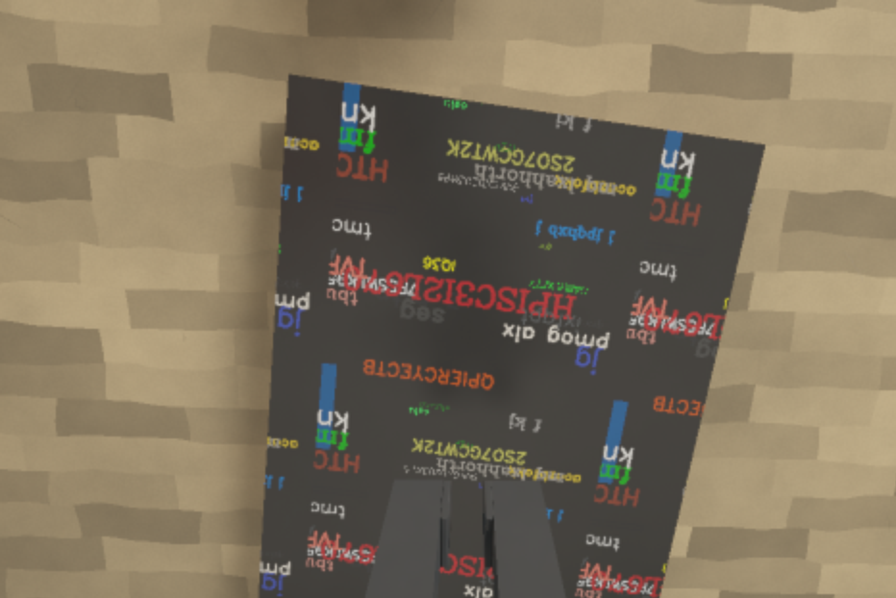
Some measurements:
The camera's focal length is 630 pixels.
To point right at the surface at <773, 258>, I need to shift 11.5 cm right and 6.0 cm up.
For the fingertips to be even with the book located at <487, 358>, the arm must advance 5.5 cm.
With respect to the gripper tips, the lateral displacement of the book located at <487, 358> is 0.7 cm right.
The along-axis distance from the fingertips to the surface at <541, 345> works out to 5.5 cm.
